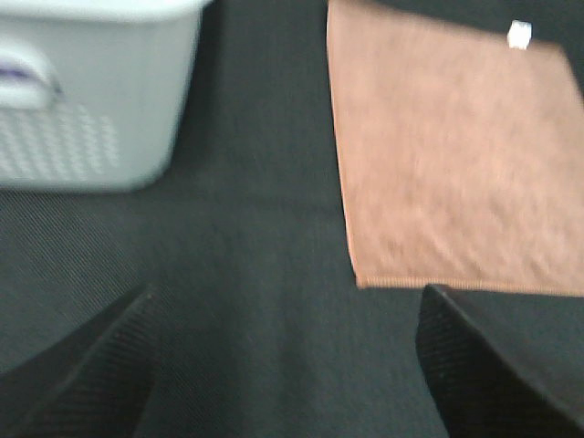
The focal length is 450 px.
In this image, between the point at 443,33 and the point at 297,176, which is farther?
the point at 443,33

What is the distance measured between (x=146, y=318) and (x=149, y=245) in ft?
0.739

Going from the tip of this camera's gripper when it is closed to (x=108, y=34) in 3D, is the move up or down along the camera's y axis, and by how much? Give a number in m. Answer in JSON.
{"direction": "up", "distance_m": 0.098}

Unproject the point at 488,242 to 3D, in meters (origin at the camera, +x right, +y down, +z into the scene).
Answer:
(0.183, 0.040, 0.418)

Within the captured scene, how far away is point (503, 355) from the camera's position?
0.272ft

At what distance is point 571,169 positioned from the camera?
499mm

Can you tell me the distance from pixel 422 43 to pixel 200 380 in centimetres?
42.8

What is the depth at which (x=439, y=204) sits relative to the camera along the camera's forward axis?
421 millimetres

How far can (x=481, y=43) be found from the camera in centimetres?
55.2

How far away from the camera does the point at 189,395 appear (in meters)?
0.287

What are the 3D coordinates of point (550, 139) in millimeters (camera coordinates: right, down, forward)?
(293, -67, 512)

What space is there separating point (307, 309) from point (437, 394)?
230 millimetres

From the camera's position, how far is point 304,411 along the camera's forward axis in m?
0.304

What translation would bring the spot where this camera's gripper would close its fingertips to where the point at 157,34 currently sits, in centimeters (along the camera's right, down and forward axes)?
(-5.7, -10.3, 7.4)

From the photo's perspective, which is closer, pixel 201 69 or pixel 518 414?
pixel 518 414

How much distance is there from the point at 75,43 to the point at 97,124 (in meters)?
0.065

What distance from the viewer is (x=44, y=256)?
29.7cm

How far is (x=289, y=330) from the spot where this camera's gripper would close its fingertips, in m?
0.213

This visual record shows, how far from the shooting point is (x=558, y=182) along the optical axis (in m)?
0.484

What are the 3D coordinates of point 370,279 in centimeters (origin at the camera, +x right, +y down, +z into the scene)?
(6.4, 6.5, 36.3)

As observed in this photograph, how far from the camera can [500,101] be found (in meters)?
0.514

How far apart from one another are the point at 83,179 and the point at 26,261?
63 mm

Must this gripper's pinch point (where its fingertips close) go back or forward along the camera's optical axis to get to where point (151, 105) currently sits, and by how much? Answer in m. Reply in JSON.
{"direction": "forward", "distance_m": 0.125}

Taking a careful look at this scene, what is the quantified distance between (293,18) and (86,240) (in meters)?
0.310

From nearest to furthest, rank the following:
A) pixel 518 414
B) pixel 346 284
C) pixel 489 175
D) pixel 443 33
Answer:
pixel 518 414
pixel 346 284
pixel 489 175
pixel 443 33

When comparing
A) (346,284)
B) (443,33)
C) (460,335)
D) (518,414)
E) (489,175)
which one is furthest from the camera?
(443,33)

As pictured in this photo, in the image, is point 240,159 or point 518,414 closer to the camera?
point 518,414
